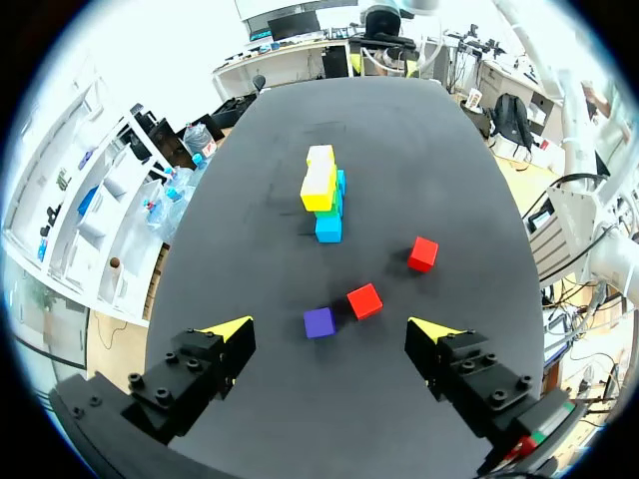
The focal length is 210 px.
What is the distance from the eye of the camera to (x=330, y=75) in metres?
1.850

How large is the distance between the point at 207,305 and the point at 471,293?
38.5cm

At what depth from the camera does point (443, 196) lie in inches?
11.96

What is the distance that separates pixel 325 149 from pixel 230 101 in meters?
2.900

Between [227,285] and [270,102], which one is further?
[270,102]

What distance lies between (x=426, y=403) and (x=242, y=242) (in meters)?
0.352

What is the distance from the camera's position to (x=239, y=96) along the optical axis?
7.656ft

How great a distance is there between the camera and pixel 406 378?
19.8cm

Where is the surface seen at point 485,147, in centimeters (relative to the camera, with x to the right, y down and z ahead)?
(36.3, -22.5, 34.8)

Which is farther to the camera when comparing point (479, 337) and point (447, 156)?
point (447, 156)

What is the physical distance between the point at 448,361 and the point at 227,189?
0.446 m

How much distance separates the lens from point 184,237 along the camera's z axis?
0.352 m

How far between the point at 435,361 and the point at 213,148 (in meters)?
2.303

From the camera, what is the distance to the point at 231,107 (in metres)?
1.976

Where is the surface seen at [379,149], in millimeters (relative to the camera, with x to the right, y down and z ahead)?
(99, -186, 373)

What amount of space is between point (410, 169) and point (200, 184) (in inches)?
18.23

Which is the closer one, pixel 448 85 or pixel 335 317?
pixel 335 317

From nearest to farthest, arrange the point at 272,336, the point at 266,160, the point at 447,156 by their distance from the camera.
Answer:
the point at 272,336, the point at 447,156, the point at 266,160

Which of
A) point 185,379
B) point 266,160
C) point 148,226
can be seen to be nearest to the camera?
point 185,379

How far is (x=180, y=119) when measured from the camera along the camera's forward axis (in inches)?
60.92

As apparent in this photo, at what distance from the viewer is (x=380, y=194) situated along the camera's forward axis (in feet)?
1.058

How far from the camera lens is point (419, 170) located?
33.5 cm

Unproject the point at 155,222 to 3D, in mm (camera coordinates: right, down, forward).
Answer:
(-1099, -140, 988)
